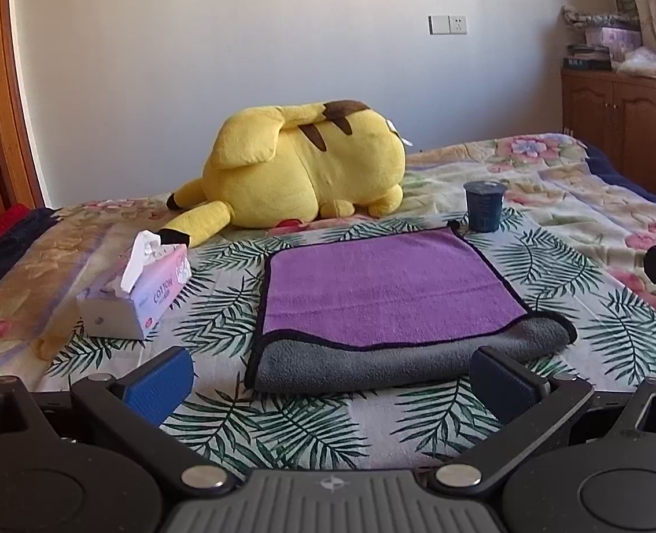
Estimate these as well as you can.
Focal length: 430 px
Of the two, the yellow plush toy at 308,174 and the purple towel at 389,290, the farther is the yellow plush toy.
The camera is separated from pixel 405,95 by 166.1 centimeters.
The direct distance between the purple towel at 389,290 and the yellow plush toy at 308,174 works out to 34.4 centimeters.
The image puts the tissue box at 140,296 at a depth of 43.2 centimeters.
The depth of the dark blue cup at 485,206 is 59.1 centimeters.
